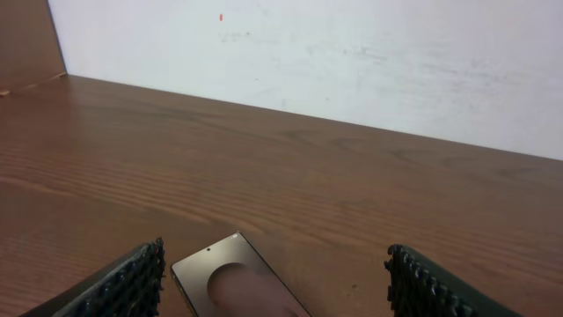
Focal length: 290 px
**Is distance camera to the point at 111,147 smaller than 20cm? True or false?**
False

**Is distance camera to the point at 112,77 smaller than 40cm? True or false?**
False

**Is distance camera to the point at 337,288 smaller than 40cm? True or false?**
True

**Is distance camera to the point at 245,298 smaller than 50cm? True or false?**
True

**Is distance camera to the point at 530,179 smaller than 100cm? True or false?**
True

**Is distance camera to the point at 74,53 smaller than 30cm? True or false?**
False

